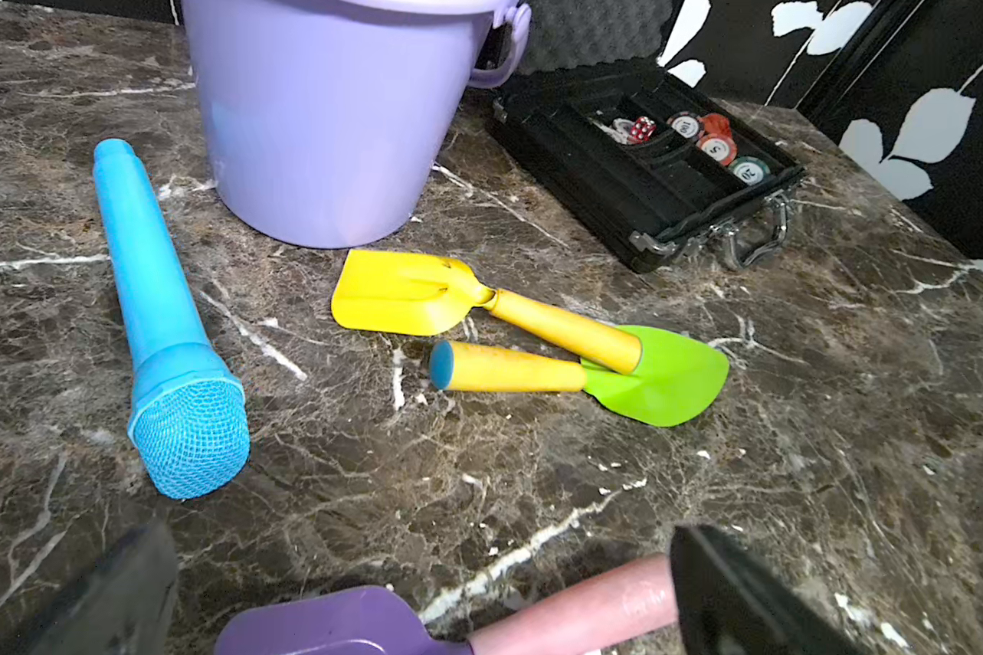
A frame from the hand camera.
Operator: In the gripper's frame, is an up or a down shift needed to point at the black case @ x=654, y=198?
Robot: It's down in the gripper's frame.
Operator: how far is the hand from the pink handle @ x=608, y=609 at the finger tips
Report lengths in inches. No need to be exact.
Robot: 7 in from the fingertips.
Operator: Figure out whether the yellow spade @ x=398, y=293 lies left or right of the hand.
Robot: Should be left.
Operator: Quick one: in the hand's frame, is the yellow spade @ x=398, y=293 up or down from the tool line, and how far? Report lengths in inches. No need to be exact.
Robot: Move the gripper 3 in down.
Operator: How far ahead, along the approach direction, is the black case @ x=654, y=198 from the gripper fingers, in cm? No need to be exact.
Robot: Roughly 38 cm ahead of the tips.
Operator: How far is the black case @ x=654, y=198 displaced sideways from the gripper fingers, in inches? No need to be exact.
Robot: 8 in to the right, more or less.
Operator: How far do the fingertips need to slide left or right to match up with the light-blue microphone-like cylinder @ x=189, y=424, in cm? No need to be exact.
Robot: Looks like 9 cm to the left.
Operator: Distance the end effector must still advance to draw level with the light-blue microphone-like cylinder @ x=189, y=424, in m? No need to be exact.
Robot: I'd say 0.10 m.
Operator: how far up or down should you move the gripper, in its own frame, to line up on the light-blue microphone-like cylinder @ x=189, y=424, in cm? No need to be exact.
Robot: It's 7 cm down.
